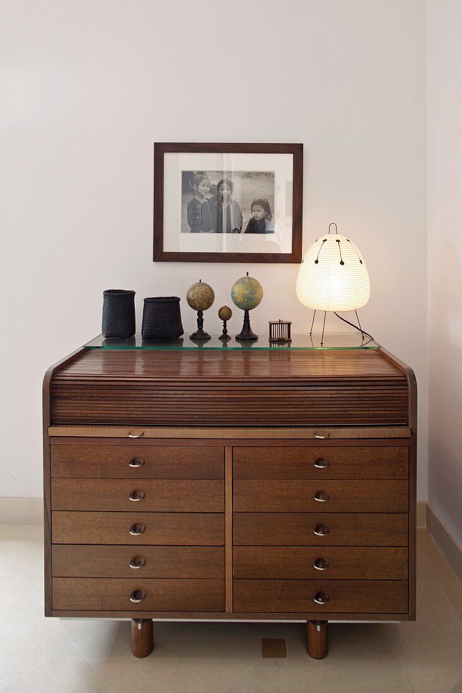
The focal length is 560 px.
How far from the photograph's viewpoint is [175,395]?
5.36 feet

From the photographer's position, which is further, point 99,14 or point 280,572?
point 99,14

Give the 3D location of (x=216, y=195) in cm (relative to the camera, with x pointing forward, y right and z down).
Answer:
(232, -6, -63)

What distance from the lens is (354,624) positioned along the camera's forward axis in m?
1.89

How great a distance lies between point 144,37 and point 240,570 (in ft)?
6.76

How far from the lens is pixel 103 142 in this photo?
7.64ft

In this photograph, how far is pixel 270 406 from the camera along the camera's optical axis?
163 cm

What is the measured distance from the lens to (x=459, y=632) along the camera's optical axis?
1806mm

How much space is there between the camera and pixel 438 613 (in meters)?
1.90

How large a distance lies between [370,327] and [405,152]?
29.0 inches

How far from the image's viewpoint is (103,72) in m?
2.30

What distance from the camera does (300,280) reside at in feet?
7.11

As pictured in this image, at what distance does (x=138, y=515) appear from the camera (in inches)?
65.0

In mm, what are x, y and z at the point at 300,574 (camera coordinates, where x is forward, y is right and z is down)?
(1657, 207, 675)

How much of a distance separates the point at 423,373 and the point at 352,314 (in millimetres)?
403

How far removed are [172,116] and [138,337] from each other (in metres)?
0.93

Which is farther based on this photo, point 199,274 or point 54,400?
point 199,274

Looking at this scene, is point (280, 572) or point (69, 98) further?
point (69, 98)

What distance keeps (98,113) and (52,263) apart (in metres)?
0.65

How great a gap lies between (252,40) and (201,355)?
1.35m

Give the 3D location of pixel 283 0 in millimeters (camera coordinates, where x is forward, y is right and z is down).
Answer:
(2258, 211, -1396)
